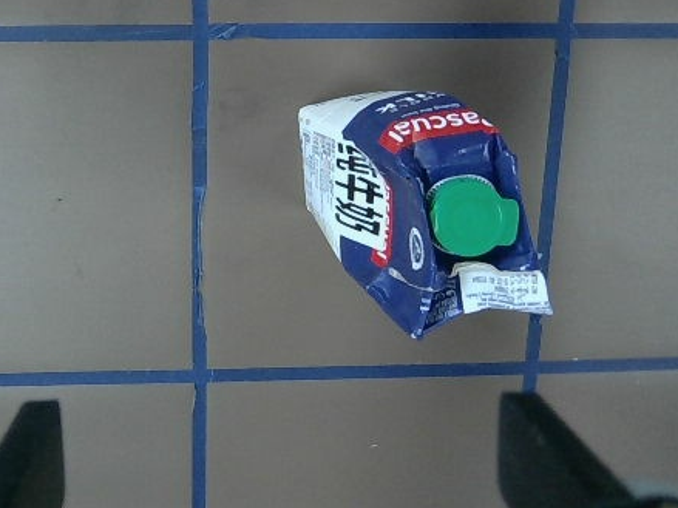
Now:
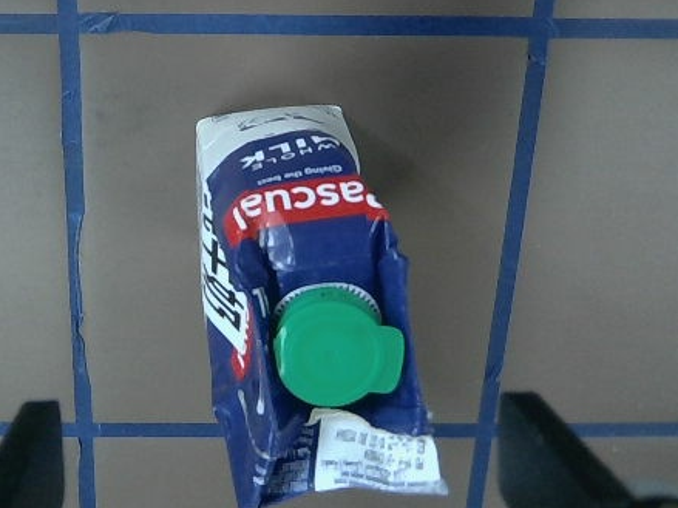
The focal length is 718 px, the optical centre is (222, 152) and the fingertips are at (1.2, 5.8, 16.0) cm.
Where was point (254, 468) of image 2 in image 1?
[419, 301]
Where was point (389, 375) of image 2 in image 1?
[510, 231]
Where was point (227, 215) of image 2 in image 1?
[383, 136]
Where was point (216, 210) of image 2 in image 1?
[363, 142]
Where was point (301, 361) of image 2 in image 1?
[449, 225]
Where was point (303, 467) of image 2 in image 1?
[452, 301]
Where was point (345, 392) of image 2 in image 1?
[480, 246]
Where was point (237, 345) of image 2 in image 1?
[375, 246]
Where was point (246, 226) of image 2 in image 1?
[402, 140]
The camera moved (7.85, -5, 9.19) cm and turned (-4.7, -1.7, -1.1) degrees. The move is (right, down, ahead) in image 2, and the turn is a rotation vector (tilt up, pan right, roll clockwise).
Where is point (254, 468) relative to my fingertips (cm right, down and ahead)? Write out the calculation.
Same point in image 1: (419, 301)
Lens distortion: small
Without the rotation = (419, 301) rotated by (4.7, 1.7, 1.1) degrees = (437, 245)
Disparity in y = 245 - 468 = -223 px
Pixels from centre = 245 - 152 = 93 px
Depth = (focal length · move down - pixels from centre · move ahead) / disparity = (718 · (-5) - 93 · 9.19) / (-223) = (-3590 - 854.67) / (-223) = -4444.67 / (-223) = 19.9 cm
Right of the camera = (x - centre x) · depth / focal length = (254 - 222) · 19.9 / 718 = 0.9 cm
Down from the camera = (y - centre y) · depth / focal length = (468 - 152) · 19.9 / 718 = 8.8 cm
From the fingertips = (right, down, depth) - fingertips = (0.9, 8.8, 19.9) - (1.2, 5.8, 16.0) = (-0.3, 3.0, 3.9) cm
Between the fingers? no
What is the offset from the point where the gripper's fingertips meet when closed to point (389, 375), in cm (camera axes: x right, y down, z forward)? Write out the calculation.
Same point in image 1: (510, 231)
Lens distortion: small
Without the rotation = (510, 231) rotated by (4.7, 1.7, 1.1) degrees = (532, 178)
Disparity in y = 178 - 375 = -197 px
Pixels from centre = 178 - 152 = 26 px
Depth = (focal length · move down - pixels from centre · move ahead) / disparity = (718 · (-5) - 26 · 9.19) / (-197) = (-3590 - 238.94) / (-197) = -3828.94 / (-197) = 19.4 cm
Right of the camera = (x - centre x) · depth / focal length = (389 - 222) · 19.4 / 718 = 4.5 cm
Down from the camera = (y - centre y) · depth / focal length = (375 - 152) · 19.4 / 718 = 6.0 cm
From the fingertips = (right, down, depth) - fingertips = (4.5, 6.0, 19.4) - (1.2, 5.8, 16.0) = (3.3, 0.2, 3.4) cm
Between the fingers? no
